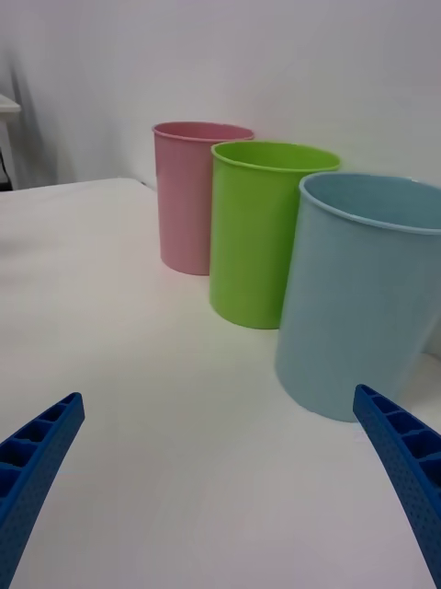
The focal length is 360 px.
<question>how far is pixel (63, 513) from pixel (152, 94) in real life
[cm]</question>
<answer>87.2 cm or so.</answer>
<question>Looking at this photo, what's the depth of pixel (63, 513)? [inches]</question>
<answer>Depth: 11.4 in.</answer>
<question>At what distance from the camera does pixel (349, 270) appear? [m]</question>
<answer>About 0.295 m.</answer>
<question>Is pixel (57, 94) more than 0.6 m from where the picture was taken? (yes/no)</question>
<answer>yes</answer>
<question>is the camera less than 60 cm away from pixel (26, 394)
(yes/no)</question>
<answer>yes</answer>
